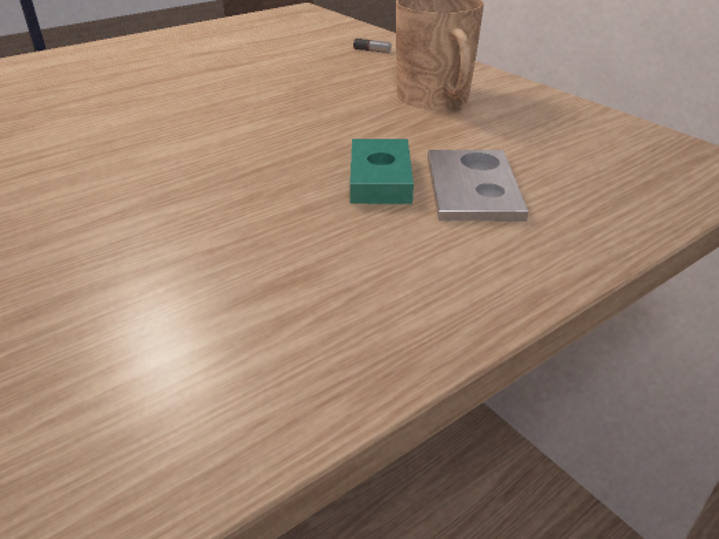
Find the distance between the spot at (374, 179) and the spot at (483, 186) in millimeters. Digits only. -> 91
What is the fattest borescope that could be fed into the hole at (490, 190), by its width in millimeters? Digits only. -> 23
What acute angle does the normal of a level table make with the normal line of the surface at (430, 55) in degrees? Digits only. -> 87
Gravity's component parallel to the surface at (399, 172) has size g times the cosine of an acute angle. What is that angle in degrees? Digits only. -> 90
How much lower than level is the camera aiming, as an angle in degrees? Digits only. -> 37
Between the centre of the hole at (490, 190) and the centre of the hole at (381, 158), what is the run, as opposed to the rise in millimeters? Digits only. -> 95
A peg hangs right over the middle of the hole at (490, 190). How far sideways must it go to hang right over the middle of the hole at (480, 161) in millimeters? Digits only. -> 52
